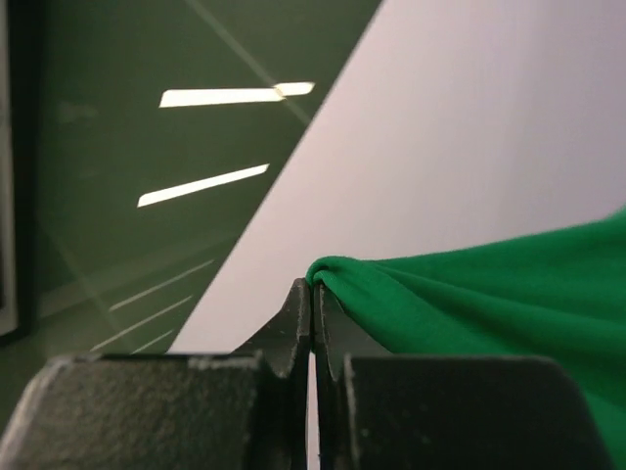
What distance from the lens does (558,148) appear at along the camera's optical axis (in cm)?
35.3

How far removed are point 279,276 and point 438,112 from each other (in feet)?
1.173

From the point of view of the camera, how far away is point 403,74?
0.415 m

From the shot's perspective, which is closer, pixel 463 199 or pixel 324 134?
pixel 463 199

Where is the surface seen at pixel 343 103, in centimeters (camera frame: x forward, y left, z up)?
(46.9, -3.3, 16.7)

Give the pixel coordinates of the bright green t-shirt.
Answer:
(509, 305)

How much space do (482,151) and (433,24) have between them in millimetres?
136

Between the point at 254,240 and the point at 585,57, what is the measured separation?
1.600 feet

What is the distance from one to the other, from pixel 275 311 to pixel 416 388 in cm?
65.0

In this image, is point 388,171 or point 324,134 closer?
point 388,171

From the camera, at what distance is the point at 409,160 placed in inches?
17.41

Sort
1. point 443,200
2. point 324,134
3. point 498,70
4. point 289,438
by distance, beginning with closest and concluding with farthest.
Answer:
point 289,438, point 498,70, point 443,200, point 324,134

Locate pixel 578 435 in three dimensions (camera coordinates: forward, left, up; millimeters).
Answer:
(30, -21, -16)

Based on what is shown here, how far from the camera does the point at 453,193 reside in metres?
0.424

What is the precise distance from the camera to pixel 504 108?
368 mm

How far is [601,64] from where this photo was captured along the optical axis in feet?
1.036

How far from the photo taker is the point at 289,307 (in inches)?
4.45

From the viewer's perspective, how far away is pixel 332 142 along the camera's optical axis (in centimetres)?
49.6
